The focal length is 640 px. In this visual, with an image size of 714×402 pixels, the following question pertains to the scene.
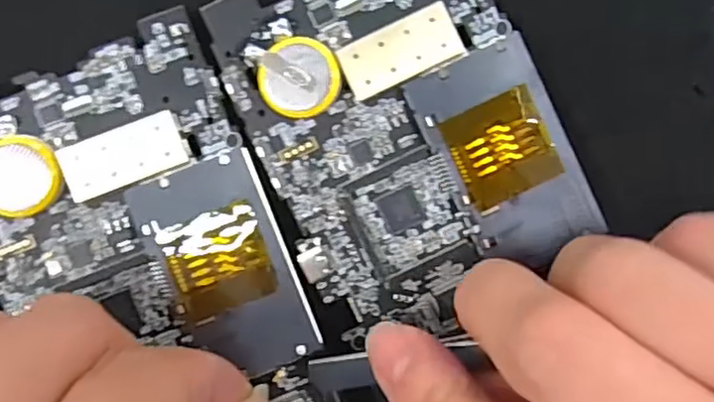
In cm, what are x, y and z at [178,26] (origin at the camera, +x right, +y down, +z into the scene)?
(-4.6, -4.6, 16.7)

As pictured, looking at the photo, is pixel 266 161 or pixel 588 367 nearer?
pixel 588 367

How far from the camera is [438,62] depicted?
16.1 cm

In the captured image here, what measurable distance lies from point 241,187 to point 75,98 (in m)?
0.048

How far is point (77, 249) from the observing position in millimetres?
170

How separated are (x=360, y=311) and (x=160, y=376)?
5.8 cm

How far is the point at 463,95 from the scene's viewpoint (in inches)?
6.37

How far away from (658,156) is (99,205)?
150 millimetres

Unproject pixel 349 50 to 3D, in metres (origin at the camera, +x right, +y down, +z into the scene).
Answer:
(-0.002, -0.038, 0.161)

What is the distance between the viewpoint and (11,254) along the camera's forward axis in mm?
169

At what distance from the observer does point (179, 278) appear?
6.64 inches

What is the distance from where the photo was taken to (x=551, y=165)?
163mm

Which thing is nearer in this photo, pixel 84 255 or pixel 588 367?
pixel 588 367

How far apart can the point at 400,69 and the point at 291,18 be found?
31mm

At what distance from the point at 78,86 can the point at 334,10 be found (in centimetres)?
6.8

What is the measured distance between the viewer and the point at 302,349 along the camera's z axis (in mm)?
171

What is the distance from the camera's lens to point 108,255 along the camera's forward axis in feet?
0.558

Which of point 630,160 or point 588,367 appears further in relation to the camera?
point 630,160

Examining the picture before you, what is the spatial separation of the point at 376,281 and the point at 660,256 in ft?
0.243

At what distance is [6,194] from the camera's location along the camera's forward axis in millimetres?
166

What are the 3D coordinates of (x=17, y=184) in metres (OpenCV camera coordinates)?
(-0.085, -0.005, 0.166)
